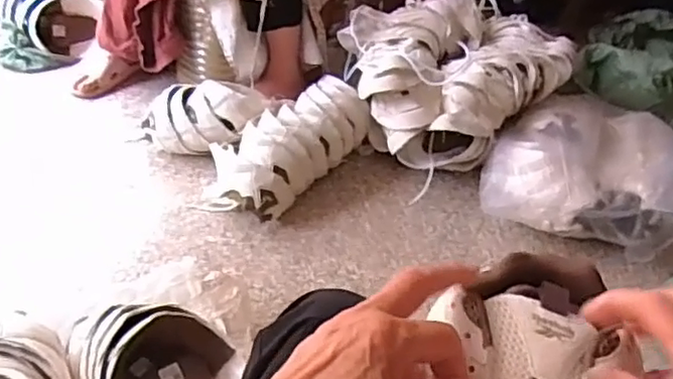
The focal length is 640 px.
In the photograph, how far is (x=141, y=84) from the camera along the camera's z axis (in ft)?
4.869

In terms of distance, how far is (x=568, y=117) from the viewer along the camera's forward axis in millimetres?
1195

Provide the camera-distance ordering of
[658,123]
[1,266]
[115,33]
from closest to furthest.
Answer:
[1,266], [658,123], [115,33]

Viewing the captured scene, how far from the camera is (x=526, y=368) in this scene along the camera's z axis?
1.118ft

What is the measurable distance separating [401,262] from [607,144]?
482 millimetres

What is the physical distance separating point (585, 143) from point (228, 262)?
0.673 metres

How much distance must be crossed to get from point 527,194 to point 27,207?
0.899 m

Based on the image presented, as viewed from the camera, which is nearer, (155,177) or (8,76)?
(155,177)

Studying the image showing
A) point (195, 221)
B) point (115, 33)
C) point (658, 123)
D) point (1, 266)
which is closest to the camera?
point (1, 266)

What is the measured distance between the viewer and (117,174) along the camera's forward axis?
1.250 meters

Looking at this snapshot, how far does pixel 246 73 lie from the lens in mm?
1349

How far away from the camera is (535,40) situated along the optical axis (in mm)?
1315

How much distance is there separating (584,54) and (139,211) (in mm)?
1105

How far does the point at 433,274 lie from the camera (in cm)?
34.9

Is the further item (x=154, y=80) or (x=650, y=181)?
(x=154, y=80)

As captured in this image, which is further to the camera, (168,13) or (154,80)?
(154,80)

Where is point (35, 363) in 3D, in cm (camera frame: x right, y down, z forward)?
(-34.9, 20.2, 74.3)

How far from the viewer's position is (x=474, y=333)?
0.351 meters

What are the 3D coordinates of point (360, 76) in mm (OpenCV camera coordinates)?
(48, -229, 1293)

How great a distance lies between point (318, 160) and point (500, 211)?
1.139ft

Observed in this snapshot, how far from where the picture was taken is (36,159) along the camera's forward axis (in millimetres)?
1278

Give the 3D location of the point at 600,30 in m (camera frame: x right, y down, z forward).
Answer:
(0.720, -0.432, 1.745)

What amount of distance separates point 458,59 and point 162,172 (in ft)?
2.053
